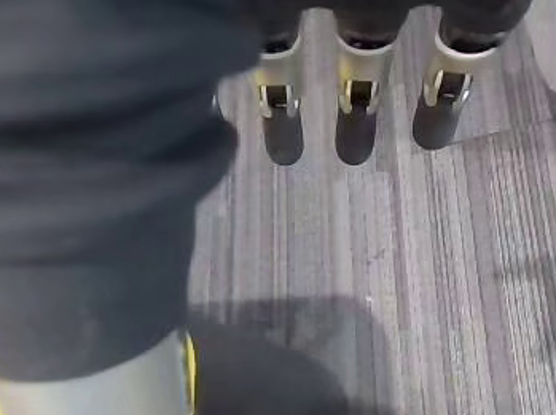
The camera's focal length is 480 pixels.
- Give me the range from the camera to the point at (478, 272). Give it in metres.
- Approximately 0.621 m.
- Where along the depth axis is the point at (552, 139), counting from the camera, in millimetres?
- I'd say 651 mm.
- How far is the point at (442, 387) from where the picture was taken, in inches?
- About 22.9 in from the camera.
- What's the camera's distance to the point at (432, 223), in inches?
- Maybe 26.9 in.
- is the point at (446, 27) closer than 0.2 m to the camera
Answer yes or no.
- Yes.
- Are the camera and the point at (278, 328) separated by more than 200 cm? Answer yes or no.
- No.
